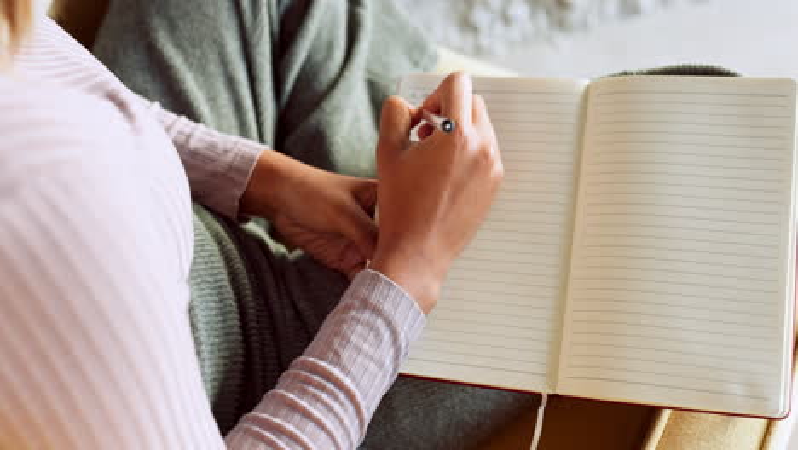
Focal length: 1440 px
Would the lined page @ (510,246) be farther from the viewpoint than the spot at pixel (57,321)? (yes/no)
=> Yes.
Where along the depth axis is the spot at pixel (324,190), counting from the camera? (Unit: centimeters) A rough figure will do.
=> I'd say 94 cm.
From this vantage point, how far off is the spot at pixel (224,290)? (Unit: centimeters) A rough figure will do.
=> That's 89 cm.
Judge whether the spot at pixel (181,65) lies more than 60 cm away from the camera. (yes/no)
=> Yes.
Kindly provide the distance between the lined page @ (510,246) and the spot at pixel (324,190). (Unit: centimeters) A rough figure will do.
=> I get 13 cm.
